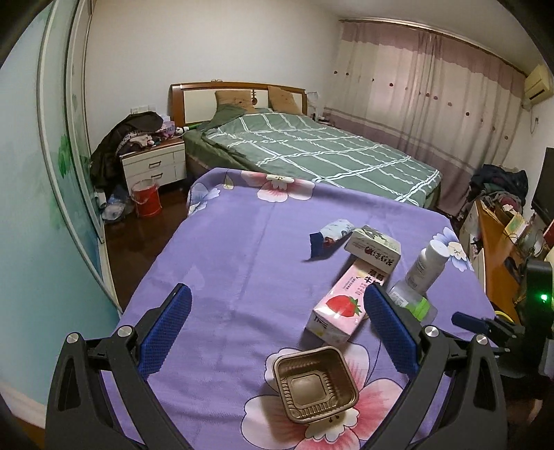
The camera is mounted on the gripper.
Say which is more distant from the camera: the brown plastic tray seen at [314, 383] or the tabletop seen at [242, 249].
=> tabletop
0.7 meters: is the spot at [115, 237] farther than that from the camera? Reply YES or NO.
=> YES
